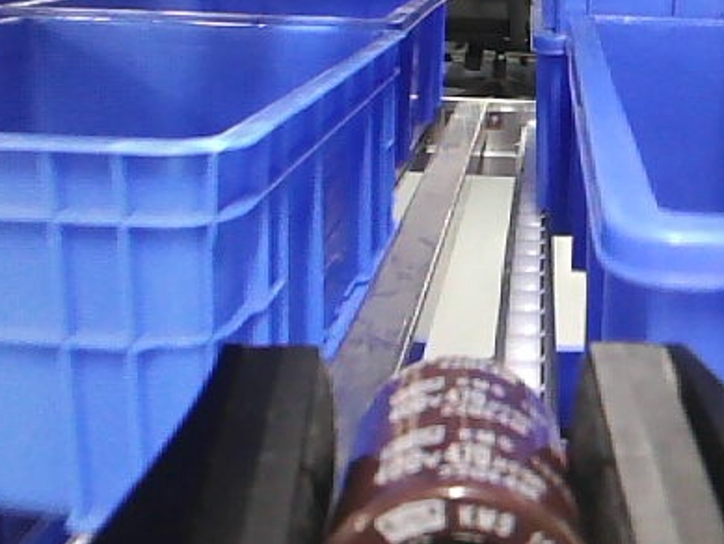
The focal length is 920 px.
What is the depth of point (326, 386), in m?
0.107
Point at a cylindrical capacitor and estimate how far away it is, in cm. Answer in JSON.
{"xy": [455, 479], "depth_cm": 9.8}
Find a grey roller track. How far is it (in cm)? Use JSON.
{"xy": [523, 274], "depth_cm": 69.1}
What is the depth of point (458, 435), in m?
0.107
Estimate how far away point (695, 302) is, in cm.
25.7
